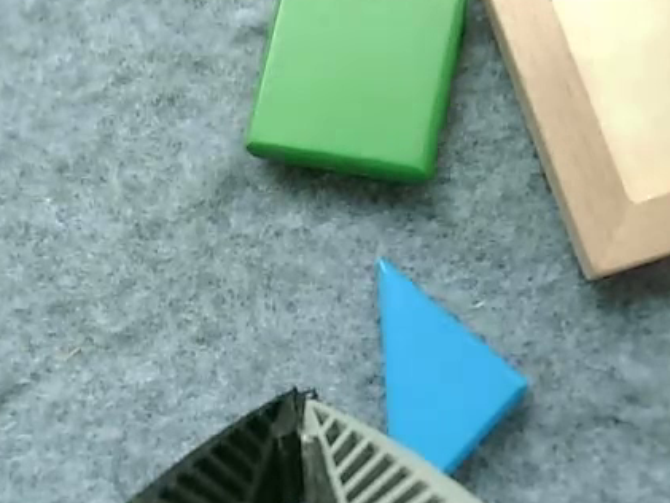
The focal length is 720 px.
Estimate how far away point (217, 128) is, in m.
0.146
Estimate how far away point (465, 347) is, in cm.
12.6
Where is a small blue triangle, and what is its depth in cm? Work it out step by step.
Pixel: (440, 373)
Endpoints: (386, 405), (456, 320)
Apparent size = √((456 - 386)² + (405 - 320)²) = 110 px
Actual size ≈ 1.9 cm
Distance from the camera = focal length × actual size / apparent size = 720 × 1.9 / 110 = 12.4 cm
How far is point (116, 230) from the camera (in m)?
0.148
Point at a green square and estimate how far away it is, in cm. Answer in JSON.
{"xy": [360, 72], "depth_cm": 13.2}
